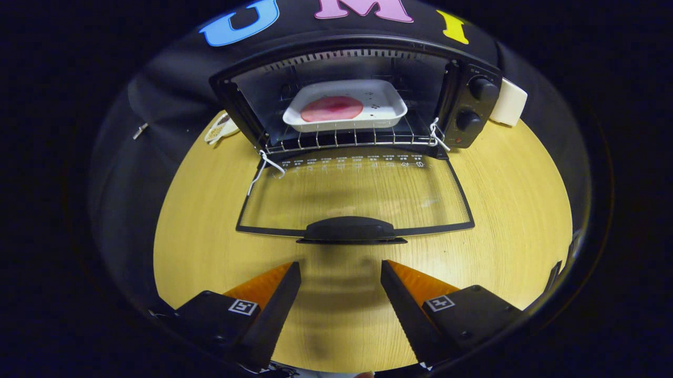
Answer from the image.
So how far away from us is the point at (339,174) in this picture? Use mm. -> 223 mm
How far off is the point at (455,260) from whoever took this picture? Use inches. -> 6.2 in
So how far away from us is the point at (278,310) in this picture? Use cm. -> 7.9 cm
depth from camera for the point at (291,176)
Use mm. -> 233 mm
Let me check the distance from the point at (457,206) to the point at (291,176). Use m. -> 0.228 m
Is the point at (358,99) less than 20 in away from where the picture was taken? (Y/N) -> Y
